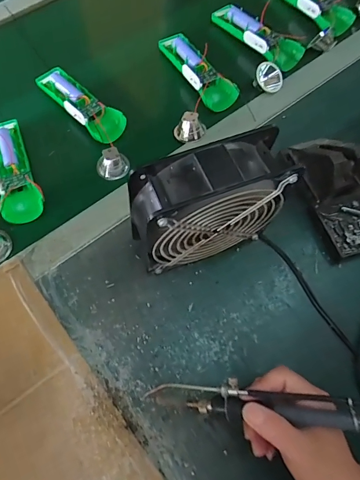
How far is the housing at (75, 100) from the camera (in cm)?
52.9
